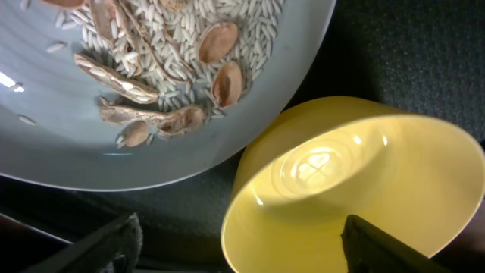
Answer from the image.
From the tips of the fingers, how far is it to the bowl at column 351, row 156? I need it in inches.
~3.6 inches
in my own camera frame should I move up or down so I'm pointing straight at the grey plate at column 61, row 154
up
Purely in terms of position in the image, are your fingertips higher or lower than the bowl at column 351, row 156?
lower
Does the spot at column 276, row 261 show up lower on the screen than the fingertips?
yes
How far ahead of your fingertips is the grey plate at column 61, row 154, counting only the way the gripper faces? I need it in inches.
~1.5 inches
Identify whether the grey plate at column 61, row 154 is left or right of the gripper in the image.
left
